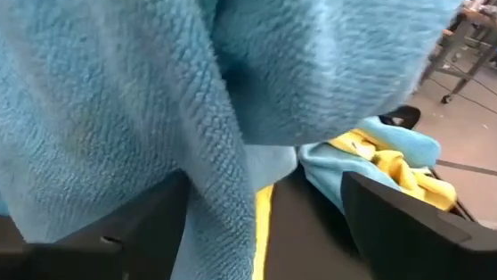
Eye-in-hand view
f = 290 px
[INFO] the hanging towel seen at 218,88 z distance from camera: 8cm.
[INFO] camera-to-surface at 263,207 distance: 31cm.
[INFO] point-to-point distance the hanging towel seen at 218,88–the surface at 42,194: 8cm.
